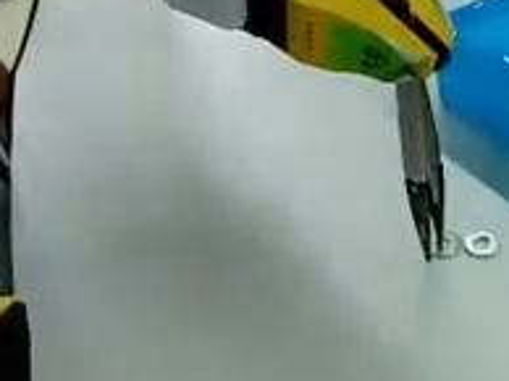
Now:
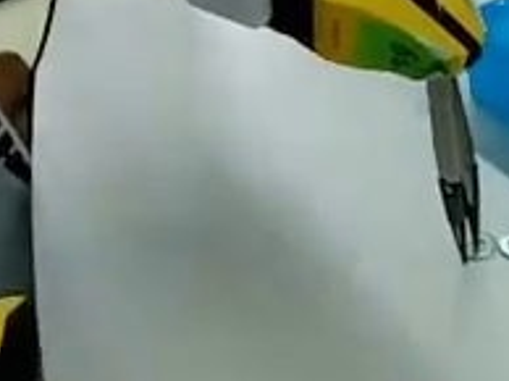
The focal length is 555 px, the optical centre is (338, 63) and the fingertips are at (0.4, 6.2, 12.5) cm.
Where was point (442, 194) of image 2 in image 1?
[408, 193]
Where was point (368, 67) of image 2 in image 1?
[340, 69]
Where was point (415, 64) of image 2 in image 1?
[385, 66]
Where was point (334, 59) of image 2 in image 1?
[307, 61]
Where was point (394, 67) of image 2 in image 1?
[365, 69]
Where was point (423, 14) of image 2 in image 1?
[394, 18]
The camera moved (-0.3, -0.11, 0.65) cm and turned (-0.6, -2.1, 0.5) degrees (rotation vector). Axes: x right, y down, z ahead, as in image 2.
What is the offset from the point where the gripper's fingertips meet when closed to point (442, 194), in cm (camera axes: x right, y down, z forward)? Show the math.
Match in image 1: (408, 193)
Lens distortion: too large to triangulate
Depth ≈ 18.4 cm
Right of the camera ≈ 3.6 cm
Down from the camera ≈ 4.5 cm
Offset = (right, down, depth) - fingertips = (3.6, 4.5, 18.4) - (0.4, 6.2, 12.5) = (3.2, -1.7, 5.9) cm
Between the fingers? no
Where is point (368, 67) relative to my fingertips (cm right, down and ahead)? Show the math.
Match in image 1: (340, 69)
Lens distortion: small
With the camera's turn undone = (340, 69) rotated by (0.6, 2.1, -0.5) degrees = (360, 63)
Shift in x = 360 - 368 = -8 px, too small to triangulate
Depth ≈ 17.7 cm
Right of the camera = (x - centre x) × depth / focal length = (368 - 338) × 17.7 / 555 = 1.0 cm
Down from the camera = (y - centre y) × depth / focal length = (67 - 63) × 17.7 / 555 = 0.1 cm
Offset = (right, down, depth) - fingertips = (1.0, 0.1, 17.7) - (0.4, 6.2, 12.5) = (0.6, -6.1, 5.2) cm
Between the fingers? no
